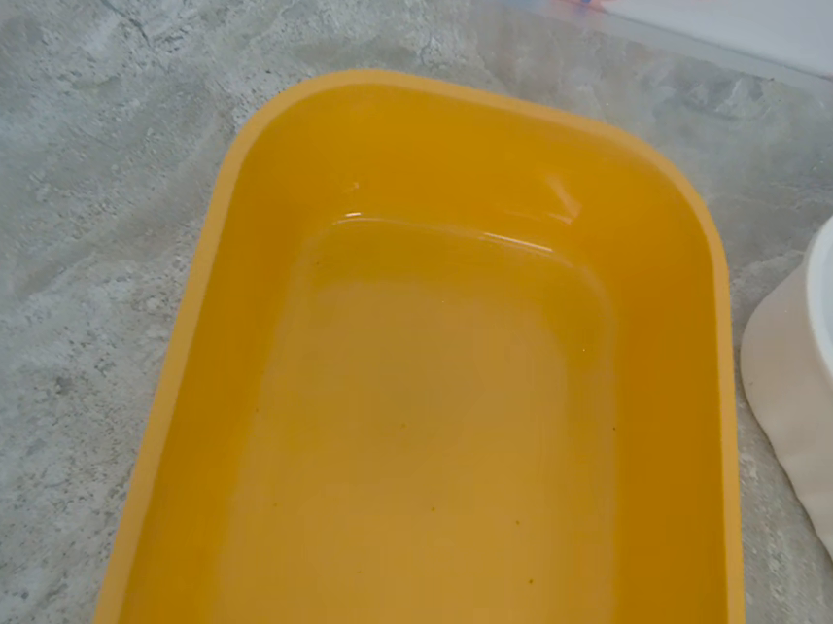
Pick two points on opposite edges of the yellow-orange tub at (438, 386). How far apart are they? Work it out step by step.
Physical size ≈ 16.5 cm
Opposite edges: (131, 482), (738, 498)
Size in the image = √((738 - 131)² + (498 - 482)²) = 607 px
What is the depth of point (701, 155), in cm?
32.2
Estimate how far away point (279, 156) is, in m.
0.216
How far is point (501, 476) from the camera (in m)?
0.245
